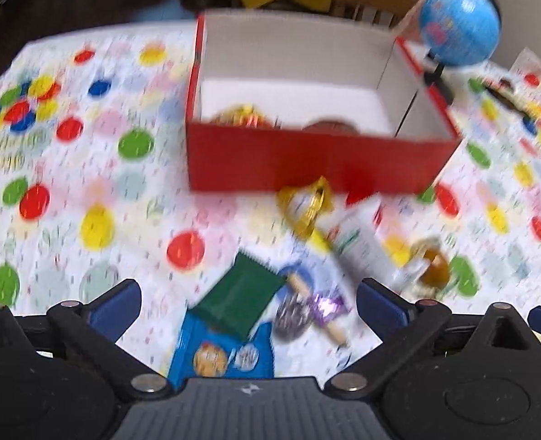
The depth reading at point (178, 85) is 17.5 inches.
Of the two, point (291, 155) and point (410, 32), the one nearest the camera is point (291, 155).
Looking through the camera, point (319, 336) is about 11.7 inches away.
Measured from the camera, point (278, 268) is 12.8 inches away.
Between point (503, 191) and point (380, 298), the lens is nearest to point (380, 298).
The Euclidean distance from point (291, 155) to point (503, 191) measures 14.3 inches.
